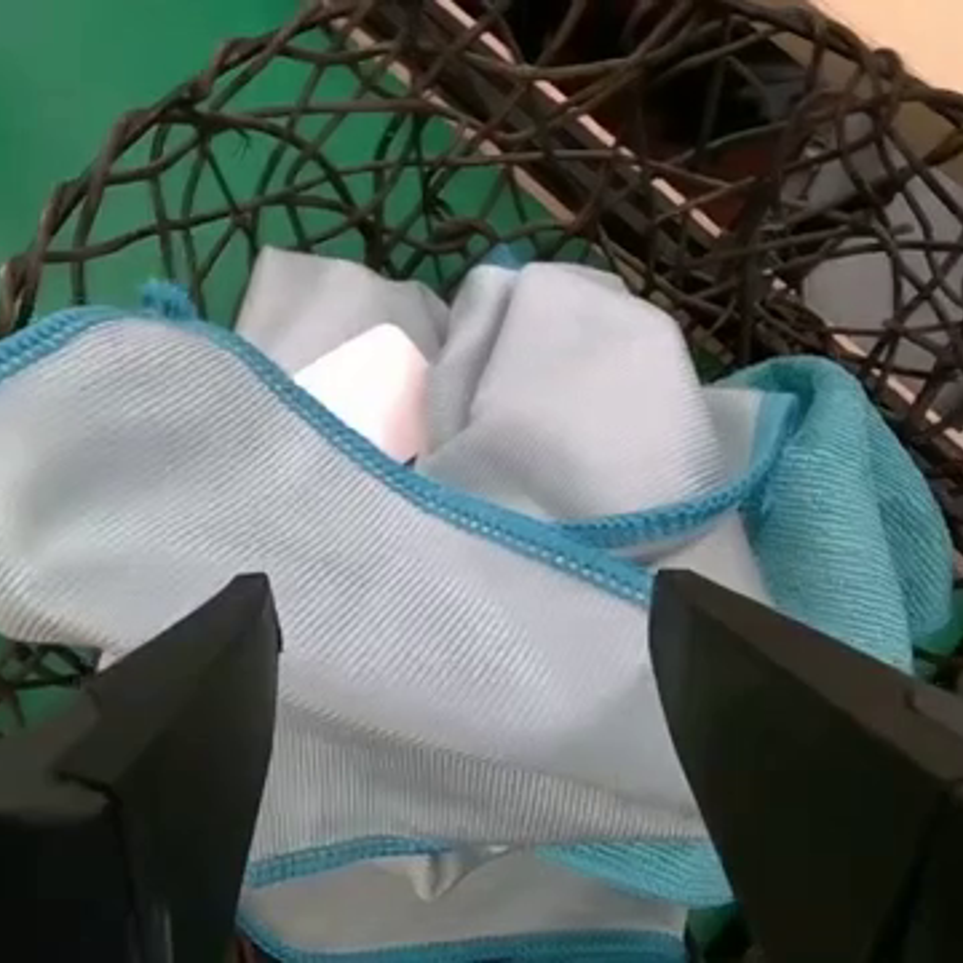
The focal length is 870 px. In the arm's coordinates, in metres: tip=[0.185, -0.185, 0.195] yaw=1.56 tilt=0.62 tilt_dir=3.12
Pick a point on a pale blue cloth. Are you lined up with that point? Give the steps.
Pale blue cloth: at (407, 560)
Spot straight below the gripper: (433, 657)
Error right in the picture ~ -0.004 m
Error up in the picture ~ 0.018 m
Picture right, in the arm's axes = (cos(yaw), sin(yaw)) = (cos(1.56), sin(1.56)) = (0.011, 1.000)
Picture up, in the arm's axes = (-sin(yaw), cos(yaw)) = (-1.000, 0.011)
Move = error right * picture right + error up * picture up = -0.004 * (0.011, 1.000) + 0.018 * (-1.000, 0.011) = (-0.018, -0.004) m
Goal = tip + move = (0.185, -0.185) + (-0.018, -0.004) = (0.167, -0.189) m
Distance to move = sqrt((-0.018)**2 + (-0.004)**2) = 0.018 m
Lined up (within 0.02 m)? 0.018 < 0.02, so yes
